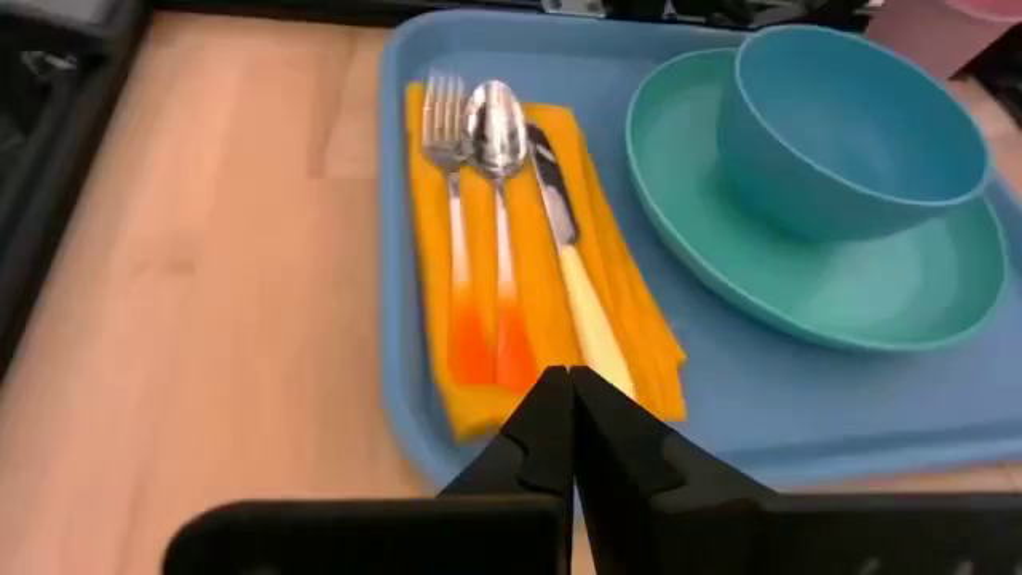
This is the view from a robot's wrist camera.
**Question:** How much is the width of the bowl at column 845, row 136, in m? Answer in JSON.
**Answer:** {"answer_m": 0.141}

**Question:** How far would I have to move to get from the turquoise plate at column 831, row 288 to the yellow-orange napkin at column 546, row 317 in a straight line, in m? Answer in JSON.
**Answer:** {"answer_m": 0.183}

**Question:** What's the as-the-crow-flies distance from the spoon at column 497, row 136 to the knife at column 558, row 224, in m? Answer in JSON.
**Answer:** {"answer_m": 0.073}

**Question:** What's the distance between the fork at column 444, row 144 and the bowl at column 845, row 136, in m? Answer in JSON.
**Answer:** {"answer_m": 0.263}

